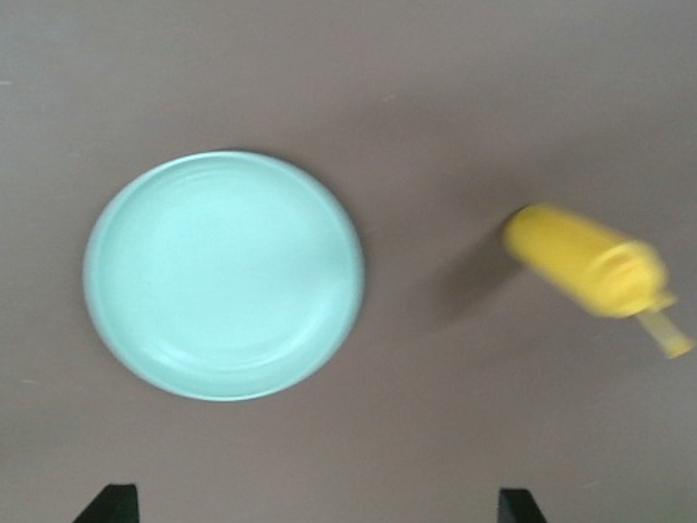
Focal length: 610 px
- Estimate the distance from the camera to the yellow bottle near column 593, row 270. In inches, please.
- About 15 inches.
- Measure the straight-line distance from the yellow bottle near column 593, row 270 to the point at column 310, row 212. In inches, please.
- About 8 inches.
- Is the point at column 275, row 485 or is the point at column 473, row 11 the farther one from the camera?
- The point at column 275, row 485.
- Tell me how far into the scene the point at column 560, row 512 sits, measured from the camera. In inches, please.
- About 24 inches.
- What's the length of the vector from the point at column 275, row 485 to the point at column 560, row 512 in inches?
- About 12 inches.
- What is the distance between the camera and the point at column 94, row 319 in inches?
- About 19 inches.
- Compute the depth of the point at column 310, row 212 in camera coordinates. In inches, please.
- About 19 inches.
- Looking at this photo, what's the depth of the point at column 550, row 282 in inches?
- About 21 inches.
